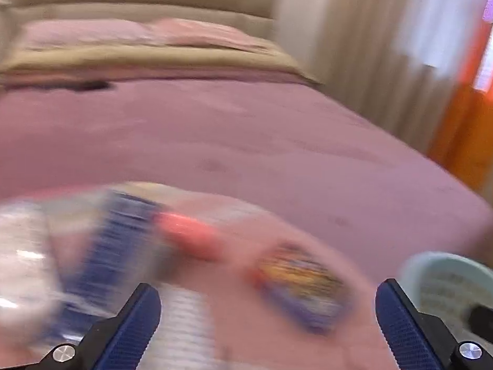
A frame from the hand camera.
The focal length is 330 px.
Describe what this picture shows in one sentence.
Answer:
A blurry view of a bedroom shows a made bed with pillows, a curtain to the right, and several small items and a round container in the foreground.
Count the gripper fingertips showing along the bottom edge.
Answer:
There are two gripper fingertips.
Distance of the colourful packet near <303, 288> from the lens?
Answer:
~27.3 cm
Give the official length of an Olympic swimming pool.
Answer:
An Olympic swimming pool is 50 metres long.
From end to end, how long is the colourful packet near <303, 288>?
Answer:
~8.9 cm
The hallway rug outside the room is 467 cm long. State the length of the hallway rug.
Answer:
The hallway rug is 467 cm long.
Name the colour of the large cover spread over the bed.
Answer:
The bed cover is a dusty pink.
